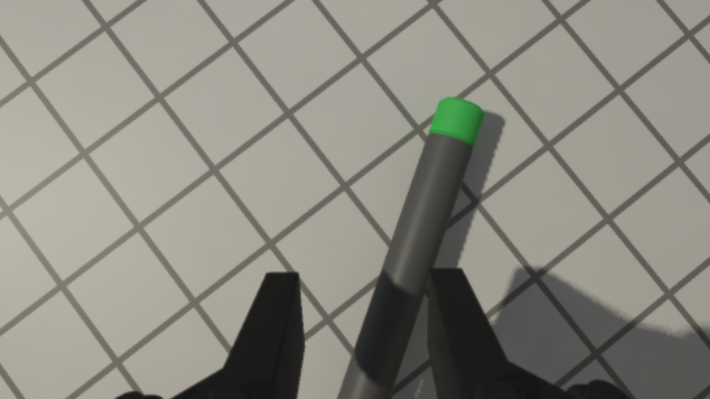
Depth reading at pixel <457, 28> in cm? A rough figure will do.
15 cm
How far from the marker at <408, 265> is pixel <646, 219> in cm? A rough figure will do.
8 cm
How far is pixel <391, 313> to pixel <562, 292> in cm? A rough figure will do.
5 cm
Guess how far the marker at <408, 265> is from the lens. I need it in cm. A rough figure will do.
13 cm
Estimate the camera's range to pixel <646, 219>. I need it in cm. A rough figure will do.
14 cm
